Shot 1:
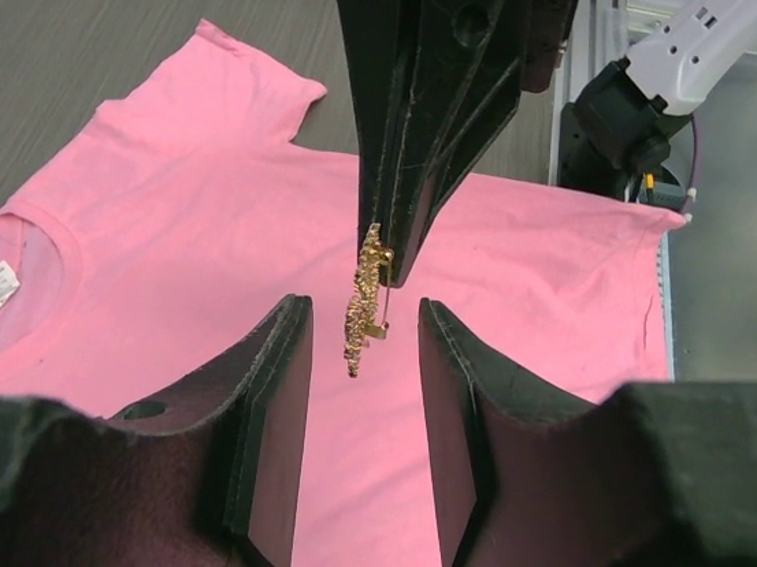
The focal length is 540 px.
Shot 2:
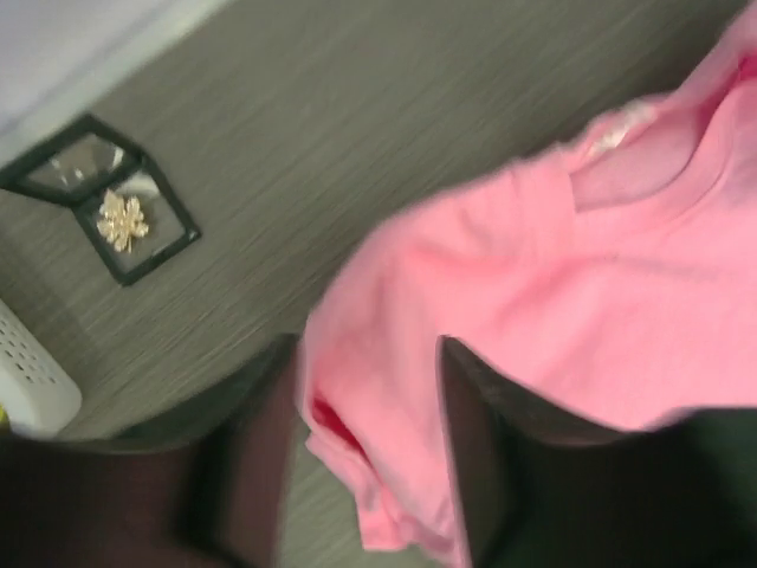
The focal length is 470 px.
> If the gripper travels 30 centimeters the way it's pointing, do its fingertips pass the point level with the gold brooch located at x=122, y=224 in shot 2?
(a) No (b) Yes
b
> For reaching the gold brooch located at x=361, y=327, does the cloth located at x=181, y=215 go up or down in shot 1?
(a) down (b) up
a
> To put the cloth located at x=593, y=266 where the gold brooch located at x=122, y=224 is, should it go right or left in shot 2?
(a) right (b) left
b
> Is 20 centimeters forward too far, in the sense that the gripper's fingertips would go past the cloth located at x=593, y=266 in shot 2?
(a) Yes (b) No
a
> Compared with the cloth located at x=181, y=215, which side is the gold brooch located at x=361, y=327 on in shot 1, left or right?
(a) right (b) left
a
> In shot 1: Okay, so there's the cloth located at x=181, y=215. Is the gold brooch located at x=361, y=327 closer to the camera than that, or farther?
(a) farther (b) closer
b
